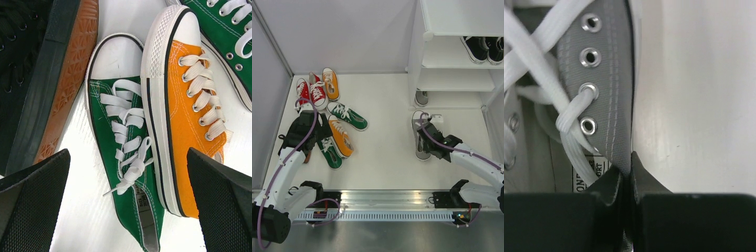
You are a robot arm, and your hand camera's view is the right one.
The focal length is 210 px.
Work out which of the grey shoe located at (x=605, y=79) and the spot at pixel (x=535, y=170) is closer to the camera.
The grey shoe located at (x=605, y=79) is nearer the lens.

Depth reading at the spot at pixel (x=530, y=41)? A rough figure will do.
That's 11cm.

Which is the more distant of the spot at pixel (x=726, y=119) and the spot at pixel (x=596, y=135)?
The spot at pixel (x=726, y=119) is deeper.

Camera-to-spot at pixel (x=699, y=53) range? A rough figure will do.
The camera is 21cm from the spot at pixel (x=699, y=53).

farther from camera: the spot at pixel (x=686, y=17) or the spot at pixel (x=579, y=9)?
The spot at pixel (x=686, y=17) is further.

